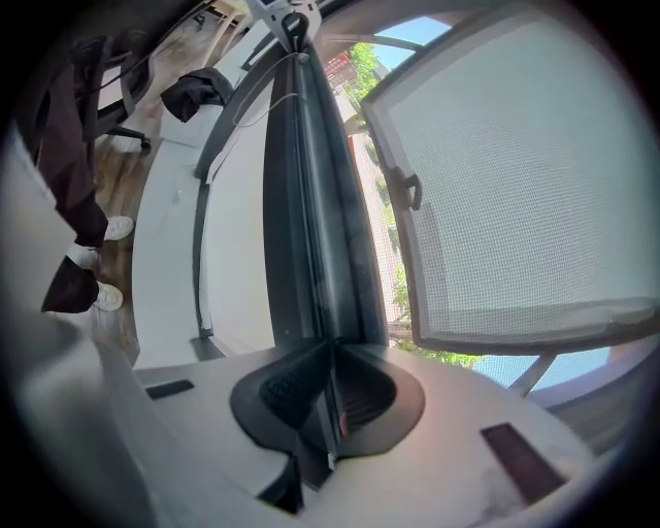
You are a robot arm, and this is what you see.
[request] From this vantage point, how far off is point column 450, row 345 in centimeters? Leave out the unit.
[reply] 25.5
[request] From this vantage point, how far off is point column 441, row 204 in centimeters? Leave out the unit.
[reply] 29.7
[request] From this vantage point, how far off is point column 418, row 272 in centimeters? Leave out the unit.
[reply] 33.7
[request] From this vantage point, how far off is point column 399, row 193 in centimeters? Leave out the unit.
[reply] 35.8
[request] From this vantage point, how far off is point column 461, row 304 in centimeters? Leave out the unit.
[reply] 26.9
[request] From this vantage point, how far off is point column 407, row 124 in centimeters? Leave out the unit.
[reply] 32.7
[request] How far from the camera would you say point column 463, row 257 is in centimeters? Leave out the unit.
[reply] 26.7
